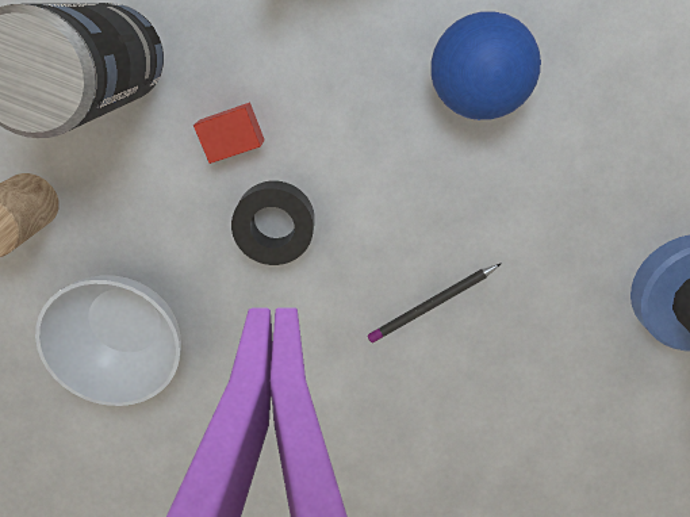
remaining fingertip advance to the cylinder at (6, 215) ... 218 millimetres
the bowl at (108, 340) offset from gripper (L/R) ... left 161 millimetres
the bowl at (108, 340) depth along approach from the jaw tips ... 232 millimetres
claw tip to the block at (229, 133) distance ... 280 millimetres
the cylinder at (6, 215) offset left or right of the gripper ... left 195 millimetres
